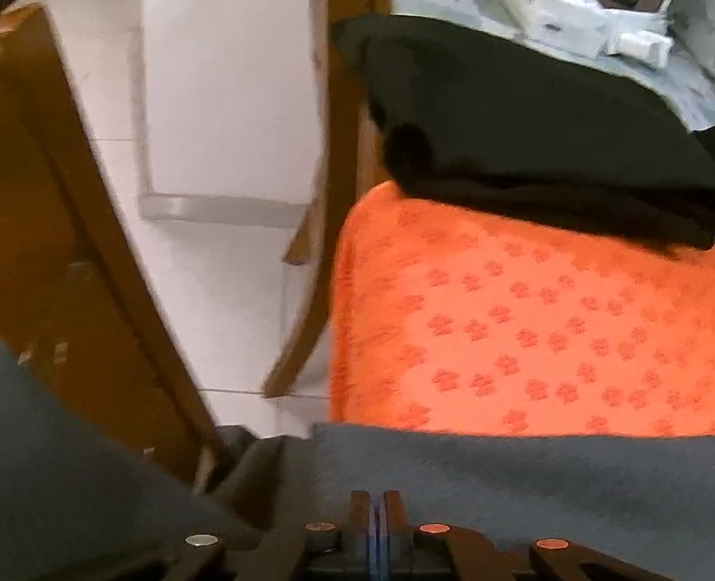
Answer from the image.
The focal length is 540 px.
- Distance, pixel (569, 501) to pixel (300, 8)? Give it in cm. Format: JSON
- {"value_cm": 100.4}
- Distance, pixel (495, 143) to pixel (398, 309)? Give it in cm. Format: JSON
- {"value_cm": 12.6}
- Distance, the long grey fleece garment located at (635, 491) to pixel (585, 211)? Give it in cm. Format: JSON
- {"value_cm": 17.6}
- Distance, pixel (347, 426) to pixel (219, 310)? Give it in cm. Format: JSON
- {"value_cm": 103.5}
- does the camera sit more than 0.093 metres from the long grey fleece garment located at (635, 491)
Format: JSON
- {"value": true}
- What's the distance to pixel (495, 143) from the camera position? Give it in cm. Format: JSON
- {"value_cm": 30.9}
